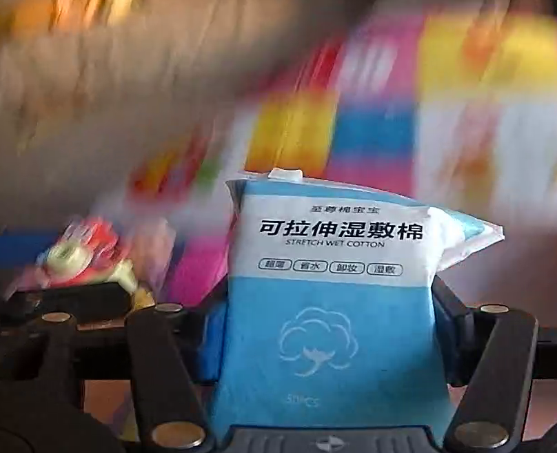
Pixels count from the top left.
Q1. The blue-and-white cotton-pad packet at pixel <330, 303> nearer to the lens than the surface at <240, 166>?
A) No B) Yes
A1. B

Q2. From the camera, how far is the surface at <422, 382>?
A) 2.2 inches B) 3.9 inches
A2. B

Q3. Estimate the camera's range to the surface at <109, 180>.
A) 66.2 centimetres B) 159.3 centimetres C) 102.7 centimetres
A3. C

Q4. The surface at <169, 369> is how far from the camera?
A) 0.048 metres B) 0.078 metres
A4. B

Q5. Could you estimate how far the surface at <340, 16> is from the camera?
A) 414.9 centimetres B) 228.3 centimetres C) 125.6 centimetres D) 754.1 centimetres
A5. C

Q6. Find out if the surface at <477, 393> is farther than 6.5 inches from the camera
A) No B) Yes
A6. A

